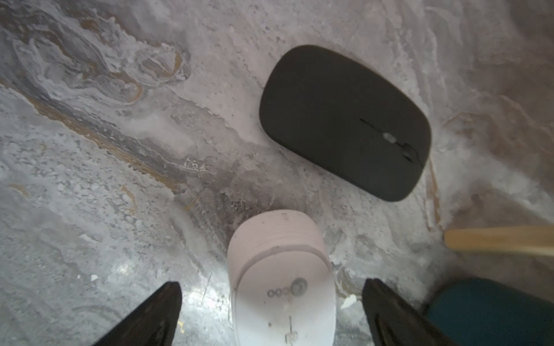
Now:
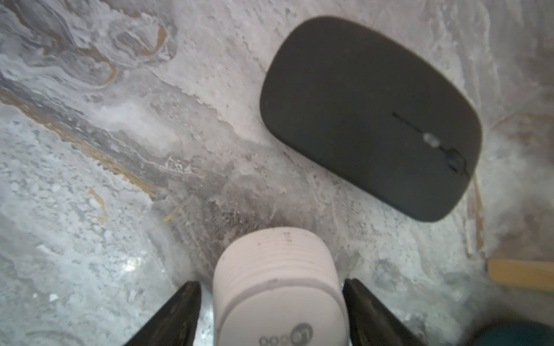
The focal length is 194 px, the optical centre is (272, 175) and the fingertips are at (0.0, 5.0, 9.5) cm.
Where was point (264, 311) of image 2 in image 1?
[270, 271]
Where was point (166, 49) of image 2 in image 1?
[182, 71]
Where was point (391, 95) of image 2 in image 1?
[359, 105]
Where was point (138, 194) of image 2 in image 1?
[163, 189]
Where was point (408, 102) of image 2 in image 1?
[371, 110]
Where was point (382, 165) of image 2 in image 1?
[355, 159]
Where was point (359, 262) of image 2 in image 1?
[342, 237]
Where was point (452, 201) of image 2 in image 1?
[411, 184]
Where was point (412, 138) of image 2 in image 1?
[375, 137]
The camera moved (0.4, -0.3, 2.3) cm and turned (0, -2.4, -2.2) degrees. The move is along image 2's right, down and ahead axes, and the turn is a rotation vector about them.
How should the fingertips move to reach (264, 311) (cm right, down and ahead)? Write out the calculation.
In image 1: (270, 271)
Lens distortion: small
Corrected for the turn = (270, 271) rotated by (0, 2.4, 2.2) degrees = (274, 271)
Shift in y = 271 - 311 = -40 px
Pixels from centre = 271 - 175 = 96 px
Depth = (focal length · move down - pixels from centre · move ahead) / shift = (194 · (-0.3) - 96 · 2.3) / (-40) = (-58.2 - 220.8) / (-40) = -279 / (-40) = 7.0 cm
Right of the camera ≈ -0.3 cm
Down from the camera ≈ 4.6 cm
Offset = (right, down, depth) - fingertips = (-0.3, 4.6, 7.0) - (0.0, 5.0, 9.5) = (-0.3, -0.4, -2.5) cm
If I closed now, would that point be between the fingertips? maybe
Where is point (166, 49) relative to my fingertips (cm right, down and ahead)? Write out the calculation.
In image 1: (182, 71)
Lens distortion: small
Corrected for the turn = (182, 71) rotated by (0, 2.4, 2.2) degrees = (196, 70)
Shift in x = 196 - 166 = 30 px
Pixels from centre = 196 - 272 = -76 px
Depth = (focal length · move right - pixels from centre · move ahead) / shift = (194 · 0.4 - (-76) · 2.3) / 30 = (77.6 - (-174.8)) / 30 = 252.4 / 30 = 8.4 cm
Right of the camera ≈ -4.6 cm
Down from the camera ≈ -5.2 cm
Offset = (right, down, depth) - fingertips = (-4.6, -5.2, 8.4) - (0.0, 5.0, 9.5) = (-4.6, -10.2, -1.1) cm
If I closed now, would that point be between the fingertips? no
